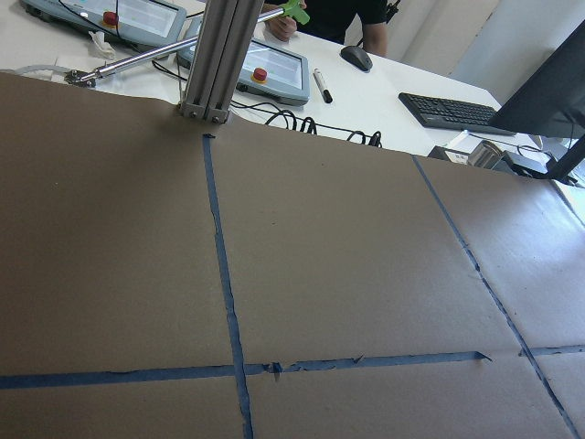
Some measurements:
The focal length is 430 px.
**What distance separates the surface at (5, 291) from the surface at (5, 96), in millimeters?**
Around 275 mm, point to point.

**Compute the norm of the vector from the surface at (406, 143) to the surface at (180, 166). I need it in millimeters.**
The distance is about 686 mm.

**Order the surface at (104, 351) and the surface at (113, 255) by distance to the camera: which is closest?**
The surface at (104, 351), it seems.

